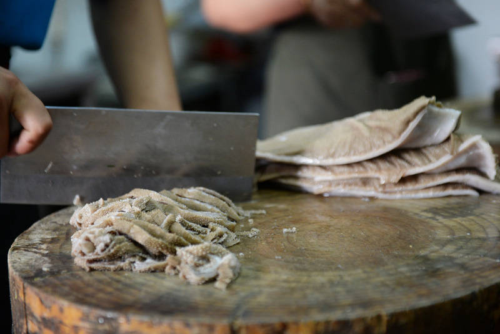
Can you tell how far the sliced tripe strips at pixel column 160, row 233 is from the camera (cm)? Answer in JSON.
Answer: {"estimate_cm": 66.8}
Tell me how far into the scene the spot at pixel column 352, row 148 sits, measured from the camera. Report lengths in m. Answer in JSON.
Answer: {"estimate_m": 0.866}
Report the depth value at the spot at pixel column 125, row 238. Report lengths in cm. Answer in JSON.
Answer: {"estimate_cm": 66.4}
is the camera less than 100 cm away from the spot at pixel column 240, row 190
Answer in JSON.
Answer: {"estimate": true}
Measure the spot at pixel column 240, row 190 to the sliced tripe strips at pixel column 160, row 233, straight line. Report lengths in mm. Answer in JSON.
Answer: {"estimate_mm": 202}
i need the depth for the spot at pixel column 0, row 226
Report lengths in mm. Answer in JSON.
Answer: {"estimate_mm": 880}
